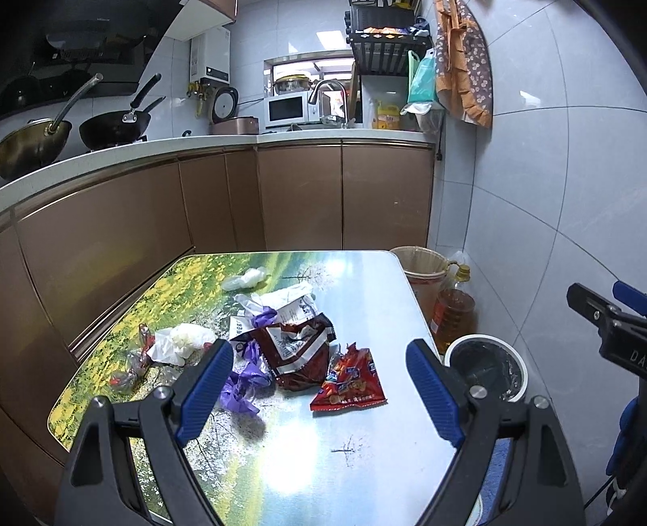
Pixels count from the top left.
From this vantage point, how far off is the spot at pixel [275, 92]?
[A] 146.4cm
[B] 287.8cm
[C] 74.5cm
A
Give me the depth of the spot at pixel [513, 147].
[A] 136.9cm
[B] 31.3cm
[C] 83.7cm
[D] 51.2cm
D
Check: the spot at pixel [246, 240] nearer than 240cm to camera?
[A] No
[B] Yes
B
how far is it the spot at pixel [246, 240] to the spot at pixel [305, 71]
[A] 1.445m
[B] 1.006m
A
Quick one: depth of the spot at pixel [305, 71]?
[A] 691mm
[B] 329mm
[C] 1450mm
C
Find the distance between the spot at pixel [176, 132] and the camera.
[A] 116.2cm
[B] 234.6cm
A
